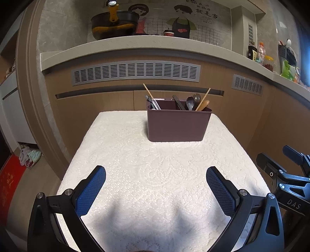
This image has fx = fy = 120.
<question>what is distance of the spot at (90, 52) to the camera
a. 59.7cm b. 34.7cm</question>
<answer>b. 34.7cm</answer>
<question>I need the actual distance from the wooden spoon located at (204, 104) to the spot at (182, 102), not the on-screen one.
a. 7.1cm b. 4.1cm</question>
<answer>a. 7.1cm</answer>
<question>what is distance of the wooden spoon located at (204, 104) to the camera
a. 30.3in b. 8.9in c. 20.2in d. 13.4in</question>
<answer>d. 13.4in</answer>
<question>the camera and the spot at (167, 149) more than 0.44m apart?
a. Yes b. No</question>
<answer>b. No</answer>
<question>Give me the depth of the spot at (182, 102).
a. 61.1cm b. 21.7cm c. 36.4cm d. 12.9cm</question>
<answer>c. 36.4cm</answer>
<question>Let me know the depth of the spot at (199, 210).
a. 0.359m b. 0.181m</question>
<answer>b. 0.181m</answer>
